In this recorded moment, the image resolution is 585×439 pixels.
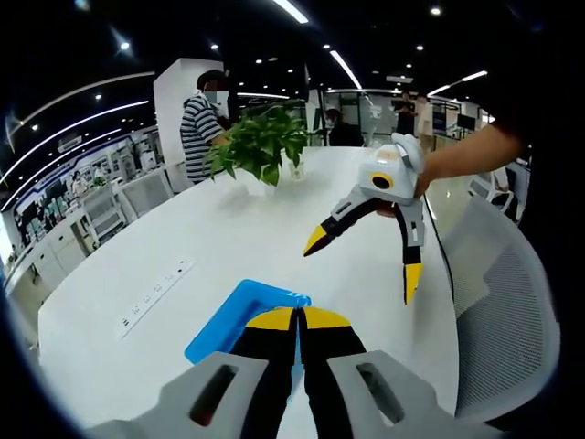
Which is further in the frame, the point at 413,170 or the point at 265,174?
the point at 265,174

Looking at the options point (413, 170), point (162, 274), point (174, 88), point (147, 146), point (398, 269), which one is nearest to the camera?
point (413, 170)

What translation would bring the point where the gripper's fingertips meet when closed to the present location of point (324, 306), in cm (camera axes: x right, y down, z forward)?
(4.4, 8.7, 18.6)

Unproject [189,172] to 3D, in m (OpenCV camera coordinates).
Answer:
(-0.810, -0.365, 1.271)

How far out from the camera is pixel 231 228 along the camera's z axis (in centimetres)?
56.4

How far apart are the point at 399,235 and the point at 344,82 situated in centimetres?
587.3

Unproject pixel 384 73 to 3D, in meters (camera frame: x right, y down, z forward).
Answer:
(2.434, -4.078, 3.787)

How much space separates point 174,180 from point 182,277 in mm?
2578

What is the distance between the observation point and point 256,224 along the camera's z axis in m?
0.570

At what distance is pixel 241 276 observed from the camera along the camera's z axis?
15.04 inches

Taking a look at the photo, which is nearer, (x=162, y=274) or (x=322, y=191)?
(x=162, y=274)

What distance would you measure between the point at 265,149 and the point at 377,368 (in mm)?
596

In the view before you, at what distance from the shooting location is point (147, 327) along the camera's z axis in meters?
0.250

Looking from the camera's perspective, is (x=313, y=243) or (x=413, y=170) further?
(x=313, y=243)

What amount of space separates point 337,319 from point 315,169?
3.319 feet

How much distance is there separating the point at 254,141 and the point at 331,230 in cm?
46.4

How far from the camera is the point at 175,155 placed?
108.74 inches

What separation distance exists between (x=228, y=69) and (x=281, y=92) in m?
1.815

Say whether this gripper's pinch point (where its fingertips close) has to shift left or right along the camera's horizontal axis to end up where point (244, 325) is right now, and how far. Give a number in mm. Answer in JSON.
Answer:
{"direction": "left", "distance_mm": 89}

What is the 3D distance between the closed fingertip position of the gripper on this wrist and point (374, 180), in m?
0.170

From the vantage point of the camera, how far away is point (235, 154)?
0.624 metres

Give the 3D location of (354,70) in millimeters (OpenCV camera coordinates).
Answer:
(1535, -3994, 3843)

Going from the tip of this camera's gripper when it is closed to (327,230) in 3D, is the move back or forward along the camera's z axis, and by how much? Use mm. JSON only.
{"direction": "forward", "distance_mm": 158}

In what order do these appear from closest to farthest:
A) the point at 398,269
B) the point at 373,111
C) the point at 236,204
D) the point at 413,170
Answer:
the point at 413,170 < the point at 398,269 < the point at 236,204 < the point at 373,111

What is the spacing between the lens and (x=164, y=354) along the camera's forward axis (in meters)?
0.208

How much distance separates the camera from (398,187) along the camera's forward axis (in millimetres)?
202

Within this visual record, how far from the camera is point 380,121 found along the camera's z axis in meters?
4.979
